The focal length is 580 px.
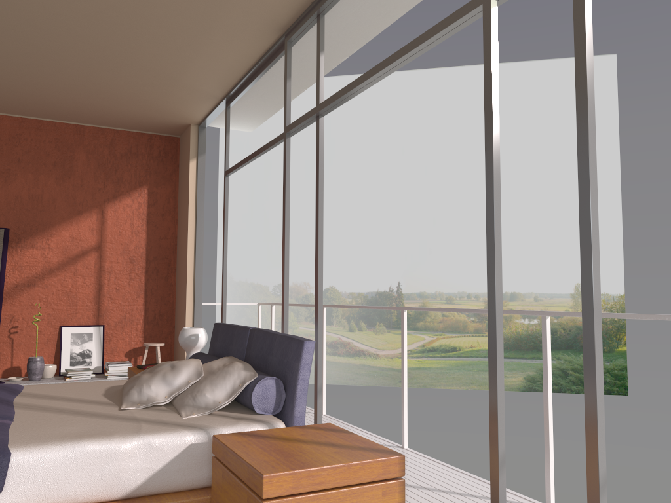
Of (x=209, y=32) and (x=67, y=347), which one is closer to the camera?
(x=209, y=32)

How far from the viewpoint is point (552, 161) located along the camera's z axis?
22117 millimetres

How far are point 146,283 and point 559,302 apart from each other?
716 inches

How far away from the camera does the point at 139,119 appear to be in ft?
21.7

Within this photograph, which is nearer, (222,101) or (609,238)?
(222,101)

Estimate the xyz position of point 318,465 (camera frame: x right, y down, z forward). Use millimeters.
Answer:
(-60, 747, 2024)

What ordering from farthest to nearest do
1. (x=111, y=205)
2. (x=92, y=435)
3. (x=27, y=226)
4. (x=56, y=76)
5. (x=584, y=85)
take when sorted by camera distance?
(x=111, y=205) → (x=27, y=226) → (x=56, y=76) → (x=92, y=435) → (x=584, y=85)

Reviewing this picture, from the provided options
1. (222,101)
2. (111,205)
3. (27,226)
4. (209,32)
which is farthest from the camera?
(111,205)

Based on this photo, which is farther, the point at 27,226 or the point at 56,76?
the point at 27,226

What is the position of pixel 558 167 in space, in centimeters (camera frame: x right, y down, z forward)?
(847, -317, 2205)

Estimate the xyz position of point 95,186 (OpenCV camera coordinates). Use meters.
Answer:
(-2.81, -0.76, 6.79)

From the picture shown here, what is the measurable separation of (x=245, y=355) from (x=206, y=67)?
9.12 ft

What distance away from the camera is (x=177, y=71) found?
5180mm

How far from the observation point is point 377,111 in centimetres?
2374

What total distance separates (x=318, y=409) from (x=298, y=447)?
1.51 m

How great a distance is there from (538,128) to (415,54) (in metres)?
21.1

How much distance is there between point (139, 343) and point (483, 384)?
17.5 meters

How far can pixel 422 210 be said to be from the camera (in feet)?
75.6

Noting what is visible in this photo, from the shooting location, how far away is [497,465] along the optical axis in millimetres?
2235

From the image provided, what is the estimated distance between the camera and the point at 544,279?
2184cm

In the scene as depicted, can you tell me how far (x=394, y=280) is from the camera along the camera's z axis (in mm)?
23054

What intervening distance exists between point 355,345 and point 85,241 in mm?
17342

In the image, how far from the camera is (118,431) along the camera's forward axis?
8.25 ft
